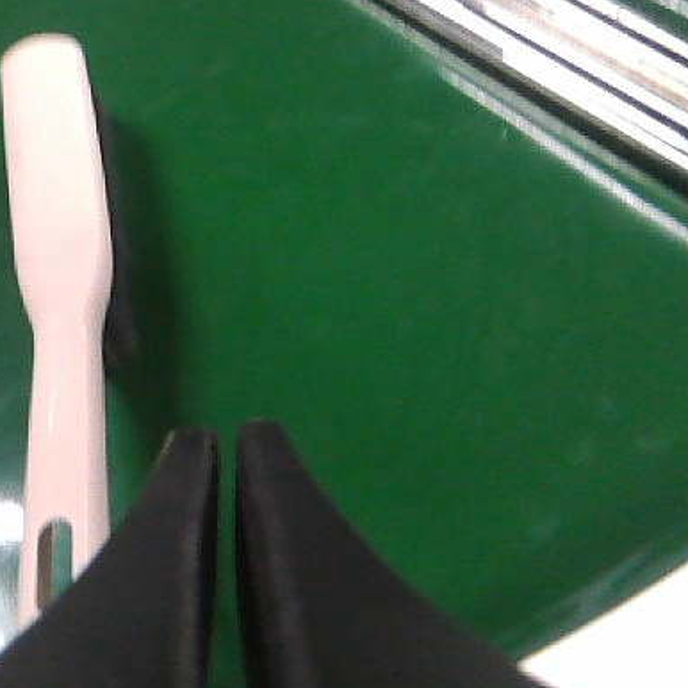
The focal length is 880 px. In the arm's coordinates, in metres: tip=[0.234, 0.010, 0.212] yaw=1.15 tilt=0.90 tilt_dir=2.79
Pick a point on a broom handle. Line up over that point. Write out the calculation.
Broom handle: at (66, 460)
Where the gripper would land: (219, 489)
Error right in the image ≈ -0.054 m
Error up in the image ≈ 0.047 m
Image right, in the arm's axes = (cos(yaw), sin(yaw)) = (cos(1.15), sin(1.15)) = (0.408, 0.913)
Image up, in the arm's axes = (-sin(yaw), cos(yaw)) = (-0.913, 0.408)
Move = error right · image right + error up · image up = -0.054 · (0.408, 0.913) + 0.047 · (-0.913, 0.408) = (-0.065, -0.030) m
Target = tip + move = (0.234, 0.010) + (-0.065, -0.030) = (0.169, -0.020) m
Length of the move = √((-0.065)² + (-0.030)²) = 0.072 m
Already lined up (within 0.02 m)? 0.072 ≥ 0.02, so no
